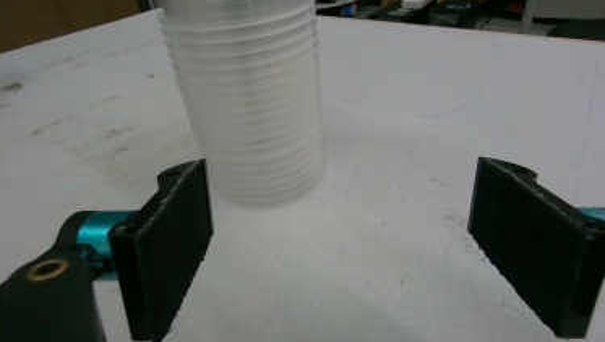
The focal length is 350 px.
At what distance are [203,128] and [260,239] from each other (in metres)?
0.060

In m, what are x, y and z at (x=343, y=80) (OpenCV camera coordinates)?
(0.035, -0.079, 0.304)

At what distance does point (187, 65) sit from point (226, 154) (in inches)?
1.75

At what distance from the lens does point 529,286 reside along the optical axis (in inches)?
3.06

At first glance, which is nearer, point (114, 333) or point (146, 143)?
point (114, 333)

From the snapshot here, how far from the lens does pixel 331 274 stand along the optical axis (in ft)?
0.493

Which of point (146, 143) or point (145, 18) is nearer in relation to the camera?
point (146, 143)

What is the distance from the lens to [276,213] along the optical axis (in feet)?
0.599

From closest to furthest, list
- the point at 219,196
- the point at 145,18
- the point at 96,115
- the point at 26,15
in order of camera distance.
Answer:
the point at 219,196
the point at 96,115
the point at 145,18
the point at 26,15

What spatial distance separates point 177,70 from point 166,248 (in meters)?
0.108

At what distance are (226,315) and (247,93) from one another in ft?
0.299

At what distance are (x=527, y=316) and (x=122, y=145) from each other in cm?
25.5

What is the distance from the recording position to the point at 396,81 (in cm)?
29.1

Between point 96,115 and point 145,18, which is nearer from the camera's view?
point 96,115

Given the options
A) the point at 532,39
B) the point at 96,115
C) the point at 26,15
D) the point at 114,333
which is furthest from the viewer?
the point at 26,15

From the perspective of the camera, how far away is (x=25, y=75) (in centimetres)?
40.0

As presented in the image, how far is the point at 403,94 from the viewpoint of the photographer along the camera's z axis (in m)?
0.271

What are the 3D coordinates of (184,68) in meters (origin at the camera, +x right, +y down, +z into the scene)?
(-0.052, -0.045, 0.152)

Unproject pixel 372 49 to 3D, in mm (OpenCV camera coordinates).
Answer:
(71, -124, 356)

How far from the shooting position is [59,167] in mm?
237

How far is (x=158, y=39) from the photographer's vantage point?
1.528 ft

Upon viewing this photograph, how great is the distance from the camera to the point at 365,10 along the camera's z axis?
2.987m

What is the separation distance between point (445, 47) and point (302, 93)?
0.243m
